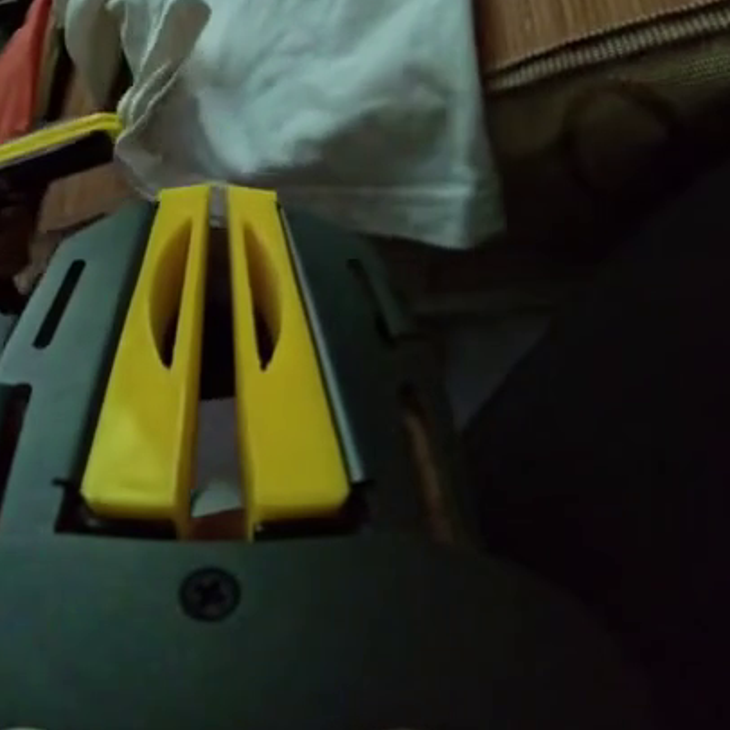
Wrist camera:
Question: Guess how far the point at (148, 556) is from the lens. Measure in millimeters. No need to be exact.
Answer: 54 millimetres

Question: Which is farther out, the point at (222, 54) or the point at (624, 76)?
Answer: The point at (222, 54)

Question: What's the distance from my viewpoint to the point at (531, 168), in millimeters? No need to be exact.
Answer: 229 millimetres

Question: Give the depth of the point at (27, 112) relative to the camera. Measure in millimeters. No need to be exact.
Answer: 654 millimetres

